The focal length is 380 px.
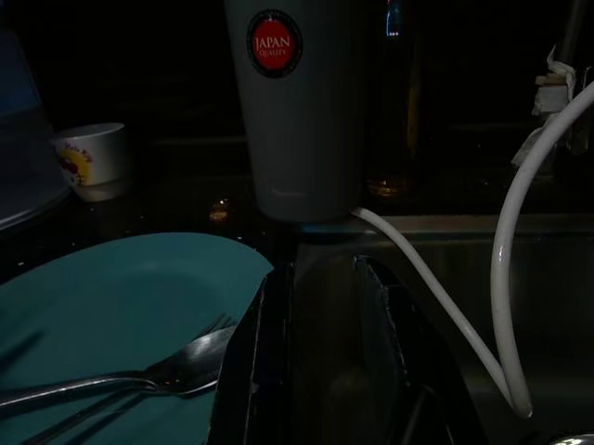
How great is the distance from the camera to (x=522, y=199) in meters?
0.250

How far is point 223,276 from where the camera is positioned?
0.274 metres

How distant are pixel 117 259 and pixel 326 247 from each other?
0.636 feet

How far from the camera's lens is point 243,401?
6.3 centimetres

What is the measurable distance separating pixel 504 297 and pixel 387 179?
19.3 centimetres

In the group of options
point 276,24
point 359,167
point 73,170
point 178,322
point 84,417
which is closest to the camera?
point 84,417

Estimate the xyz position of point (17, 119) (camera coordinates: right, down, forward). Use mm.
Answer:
(-292, -98, 388)

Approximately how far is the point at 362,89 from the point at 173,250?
21.5 cm

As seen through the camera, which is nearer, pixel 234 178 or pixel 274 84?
pixel 274 84

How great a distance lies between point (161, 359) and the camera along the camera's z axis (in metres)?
0.211

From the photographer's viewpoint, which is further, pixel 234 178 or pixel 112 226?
pixel 234 178

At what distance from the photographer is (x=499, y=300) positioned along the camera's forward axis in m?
0.236

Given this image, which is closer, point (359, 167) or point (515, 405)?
point (515, 405)

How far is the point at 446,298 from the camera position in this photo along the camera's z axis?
0.358 metres

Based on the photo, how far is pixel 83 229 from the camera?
0.392m

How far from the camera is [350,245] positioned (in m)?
0.386

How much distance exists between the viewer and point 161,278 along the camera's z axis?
0.958 ft

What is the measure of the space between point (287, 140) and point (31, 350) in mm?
238

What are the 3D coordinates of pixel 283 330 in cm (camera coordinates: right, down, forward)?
(-0.3, 2.4, 7.7)

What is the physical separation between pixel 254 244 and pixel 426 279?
0.170 meters

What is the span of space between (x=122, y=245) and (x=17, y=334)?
0.323ft

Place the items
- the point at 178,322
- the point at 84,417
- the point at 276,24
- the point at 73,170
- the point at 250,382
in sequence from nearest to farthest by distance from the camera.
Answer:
the point at 250,382
the point at 84,417
the point at 178,322
the point at 276,24
the point at 73,170

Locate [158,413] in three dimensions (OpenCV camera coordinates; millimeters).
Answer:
(-65, 94, 173)
